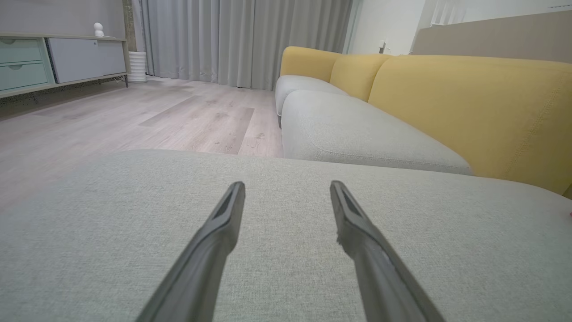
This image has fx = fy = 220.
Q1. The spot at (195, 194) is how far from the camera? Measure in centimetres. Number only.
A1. 28.6

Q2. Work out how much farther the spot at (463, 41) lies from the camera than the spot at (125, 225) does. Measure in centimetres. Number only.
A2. 93.9

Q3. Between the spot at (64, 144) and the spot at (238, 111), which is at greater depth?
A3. spot at (238, 111)

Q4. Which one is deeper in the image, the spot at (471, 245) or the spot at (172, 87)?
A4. spot at (172, 87)

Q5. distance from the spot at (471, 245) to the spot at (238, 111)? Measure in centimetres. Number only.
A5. 210.0

